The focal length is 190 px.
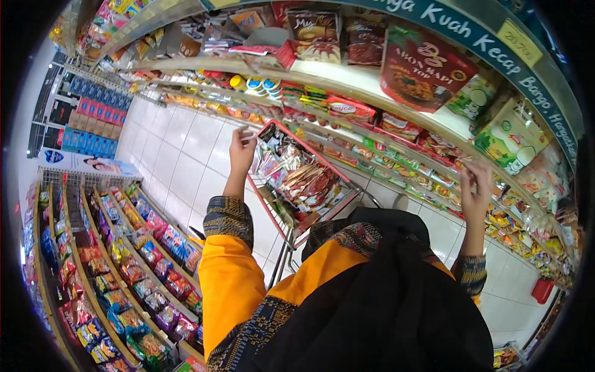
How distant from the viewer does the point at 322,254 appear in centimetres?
24.8

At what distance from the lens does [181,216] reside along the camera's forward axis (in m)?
1.528

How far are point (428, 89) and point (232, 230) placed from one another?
1.340 ft

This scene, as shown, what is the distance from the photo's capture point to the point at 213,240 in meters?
0.302

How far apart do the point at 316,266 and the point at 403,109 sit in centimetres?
31.1

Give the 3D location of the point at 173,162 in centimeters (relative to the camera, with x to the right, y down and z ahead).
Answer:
(-131.4, -20.8, 165.7)

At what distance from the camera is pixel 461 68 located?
0.138 meters

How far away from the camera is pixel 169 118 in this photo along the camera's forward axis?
1.772 m

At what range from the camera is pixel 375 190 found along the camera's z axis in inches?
46.46

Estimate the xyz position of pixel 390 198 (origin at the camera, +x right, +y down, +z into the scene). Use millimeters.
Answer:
(593, 101, 1148)

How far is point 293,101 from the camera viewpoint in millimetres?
567

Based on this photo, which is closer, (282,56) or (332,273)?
(332,273)

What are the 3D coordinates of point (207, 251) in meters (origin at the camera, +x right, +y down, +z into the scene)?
(-0.165, 0.123, 0.296)

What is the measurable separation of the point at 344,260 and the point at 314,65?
0.377 m

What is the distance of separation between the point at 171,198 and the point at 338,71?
1958mm

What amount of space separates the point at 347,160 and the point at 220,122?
1.120 metres

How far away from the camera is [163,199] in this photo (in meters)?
1.691

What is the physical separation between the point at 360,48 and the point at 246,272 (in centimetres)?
45.4

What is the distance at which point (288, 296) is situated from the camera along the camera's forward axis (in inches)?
7.59
